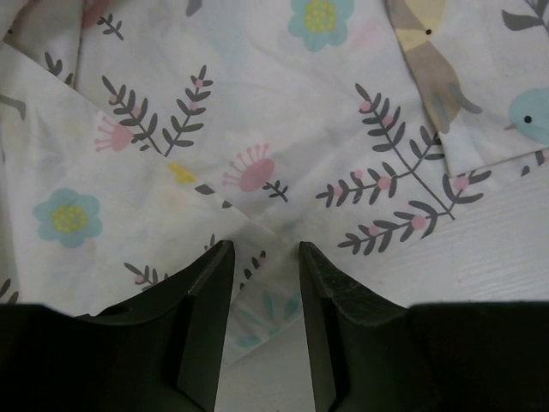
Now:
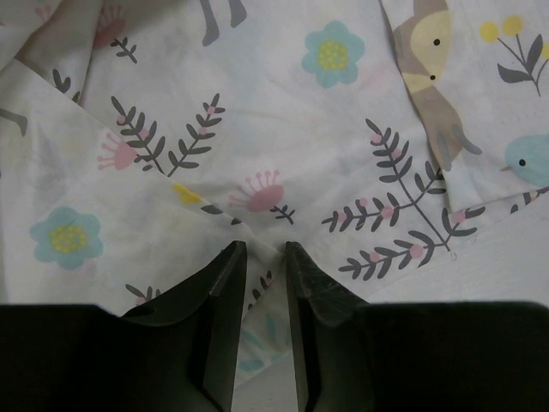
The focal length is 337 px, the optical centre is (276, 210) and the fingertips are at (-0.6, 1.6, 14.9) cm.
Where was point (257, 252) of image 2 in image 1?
[250, 233]
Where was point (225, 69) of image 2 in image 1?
[210, 39]
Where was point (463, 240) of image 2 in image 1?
[469, 208]
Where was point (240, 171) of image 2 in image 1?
[232, 146]
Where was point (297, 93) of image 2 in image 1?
[284, 60]
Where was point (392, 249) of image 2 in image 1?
[392, 221]
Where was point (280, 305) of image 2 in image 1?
[276, 281]
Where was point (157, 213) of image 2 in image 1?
[153, 193]
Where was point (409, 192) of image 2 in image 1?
[406, 160]
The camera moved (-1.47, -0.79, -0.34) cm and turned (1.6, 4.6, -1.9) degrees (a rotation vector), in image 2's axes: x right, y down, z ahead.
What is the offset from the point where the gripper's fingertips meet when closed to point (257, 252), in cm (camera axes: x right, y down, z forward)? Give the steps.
Same point in image 1: (250, 233)
Lens distortion: small
Corrected for the turn = (250, 233) rotated by (-1.6, -4.6, 1.9) degrees = (222, 241)
Parallax in x = 222 − 257 = -35 px
Pixels from centre = 222 − 276 = -54 px
Depth = (focal length × move right − pixels from centre × move ahead) / parallax = (337 × (-1.47) − (-54) × (-0.34)) / (-35) = (-495.39 − 18.36) / (-35) = -513.75 / (-35) = 14.7 cm
Right of the camera = (x − centre x) × depth / focal length = (257 − 276) × 14.7 / 337 = -0.8 cm
Down from the camera = (y − centre y) × depth / focal length = (252 − 210) × 14.7 / 337 = 1.8 cm
From the fingertips = (right, down, depth) − fingertips = (-0.8, 1.8, 14.7) − (-0.6, 1.6, 14.9) = (-0.2, 0.2, -0.2) cm
Between the fingers? yes
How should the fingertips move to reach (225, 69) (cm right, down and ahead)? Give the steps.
Same point in image 1: (210, 39)
Lens distortion: small
Corrected for the turn = (210, 39) rotated by (-1.6, -4.6, 1.9) degrees = (188, 45)
Parallax in x = 188 − 225 = -37 px
Pixels from centre = 188 − 276 = -88 px
Depth = (focal length × move right − pixels from centre × move ahead) / parallax = (337 × (-1.47) − (-88) × (-0.34)) / (-37) = (-495.39 − 29.92) / (-37) = -525.31 / (-37) = 14.2 cm
Right of the camera = (x − centre x) × depth / focal length = (225 − 276) × 14.2 / 337 = -2.1 cm
Down from the camera = (y − centre y) × depth / focal length = (69 − 210) × 14.2 / 337 = -5.9 cm
From the fingertips = (right, down, depth) − fingertips = (-2.1, -5.9, 14.2) − (-0.6, 1.6, 14.9) = (-1.5, -7.5, -0.7) cm
Between the fingers? no
